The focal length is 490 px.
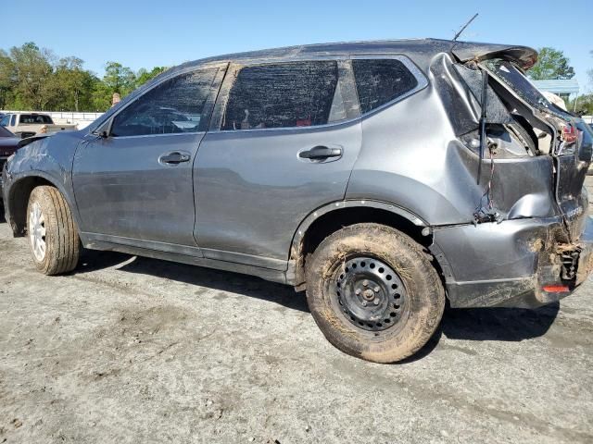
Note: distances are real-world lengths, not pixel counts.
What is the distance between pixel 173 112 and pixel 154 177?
523 millimetres

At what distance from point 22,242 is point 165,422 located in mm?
4427

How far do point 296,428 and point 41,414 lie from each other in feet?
4.23

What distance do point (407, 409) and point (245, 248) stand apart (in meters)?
1.45

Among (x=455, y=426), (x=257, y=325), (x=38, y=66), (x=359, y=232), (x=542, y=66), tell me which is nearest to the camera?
(x=455, y=426)

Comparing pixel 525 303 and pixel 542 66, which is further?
pixel 542 66

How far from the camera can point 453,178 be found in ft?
8.51

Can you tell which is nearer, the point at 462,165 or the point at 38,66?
the point at 462,165

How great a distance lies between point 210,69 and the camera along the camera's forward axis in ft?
11.7

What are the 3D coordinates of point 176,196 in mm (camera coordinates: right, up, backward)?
(-861, 183, -3488)

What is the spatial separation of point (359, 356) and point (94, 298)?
2.31 meters

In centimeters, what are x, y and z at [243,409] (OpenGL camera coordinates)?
(-27, -97, -251)

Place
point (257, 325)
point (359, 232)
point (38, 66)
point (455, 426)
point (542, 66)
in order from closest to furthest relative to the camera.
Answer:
1. point (455, 426)
2. point (359, 232)
3. point (257, 325)
4. point (38, 66)
5. point (542, 66)

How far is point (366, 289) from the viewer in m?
2.95

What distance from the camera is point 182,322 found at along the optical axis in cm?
354

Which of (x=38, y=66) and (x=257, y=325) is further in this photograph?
(x=38, y=66)

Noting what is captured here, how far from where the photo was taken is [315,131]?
9.84ft

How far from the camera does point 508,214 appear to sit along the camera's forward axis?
8.44ft

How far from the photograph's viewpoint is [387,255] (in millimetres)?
2777

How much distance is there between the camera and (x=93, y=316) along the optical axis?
11.9 ft

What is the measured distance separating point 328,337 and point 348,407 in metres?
0.64

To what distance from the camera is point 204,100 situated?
3531 mm

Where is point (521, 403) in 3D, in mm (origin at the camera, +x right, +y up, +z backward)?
(1172, -950, -2535)
